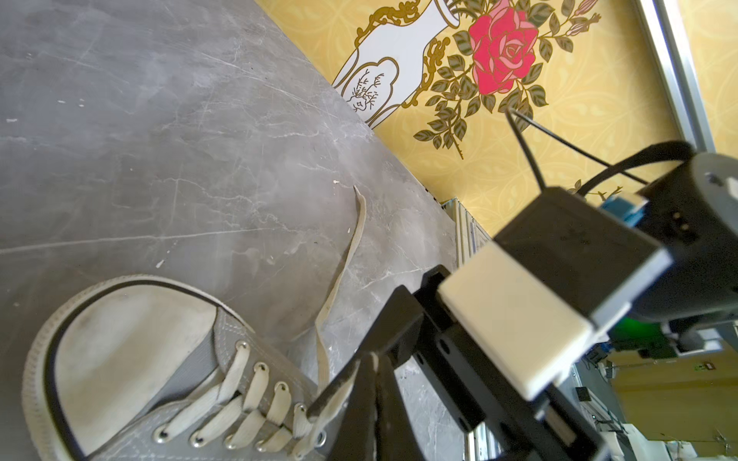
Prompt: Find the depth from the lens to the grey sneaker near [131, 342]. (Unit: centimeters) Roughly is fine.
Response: Approximately 12 cm.

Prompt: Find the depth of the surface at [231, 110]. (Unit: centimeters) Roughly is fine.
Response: Approximately 27 cm.

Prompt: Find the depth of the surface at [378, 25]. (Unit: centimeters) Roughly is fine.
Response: Approximately 45 cm.

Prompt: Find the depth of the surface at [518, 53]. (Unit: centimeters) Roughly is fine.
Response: Approximately 44 cm.

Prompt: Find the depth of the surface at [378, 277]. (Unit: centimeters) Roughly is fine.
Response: Approximately 32 cm.

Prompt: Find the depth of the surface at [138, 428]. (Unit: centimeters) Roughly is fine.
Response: Approximately 12 cm.

